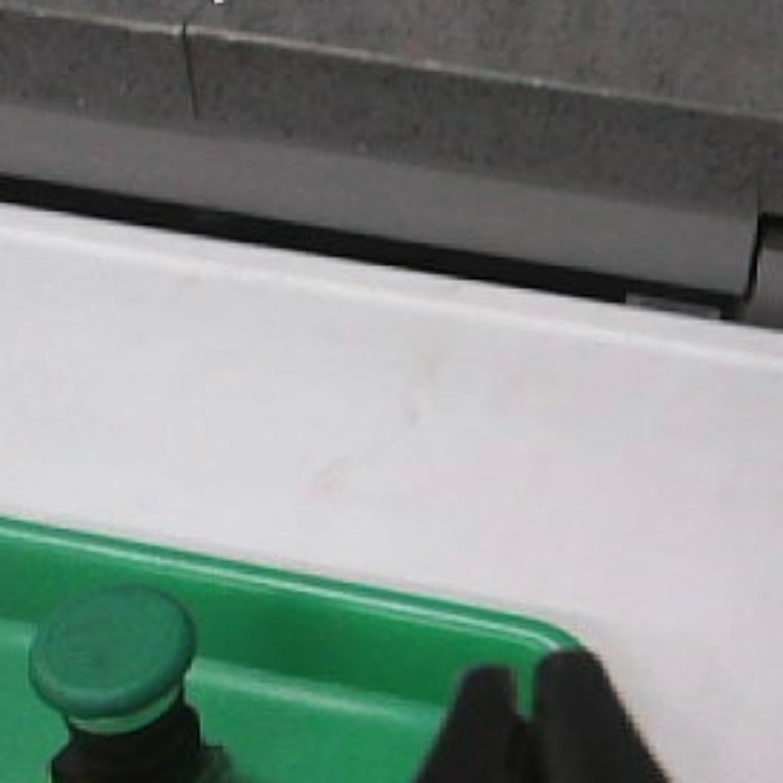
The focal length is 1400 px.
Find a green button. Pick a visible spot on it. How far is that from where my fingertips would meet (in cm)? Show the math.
Where the fingertips would meet: at (553, 770), depth ≈ 11.7 cm
Green button: at (110, 661), depth ≈ 32.9 cm
Forward = object depth - fingertip depth = 32.9 - 11.7 = 21.2 cm
Right of the fingertips ≈ -9.8 cm
Down from the fingertips ≈ 3.3 cm
Total distance = sqrt(forward^2 + right^2 + down^2) = sqrt(21.2^2 + (-9.8)^2 + 3.3^2) = 23.6 cm
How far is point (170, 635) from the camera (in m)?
0.336
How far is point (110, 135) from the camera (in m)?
0.586
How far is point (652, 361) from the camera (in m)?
0.543
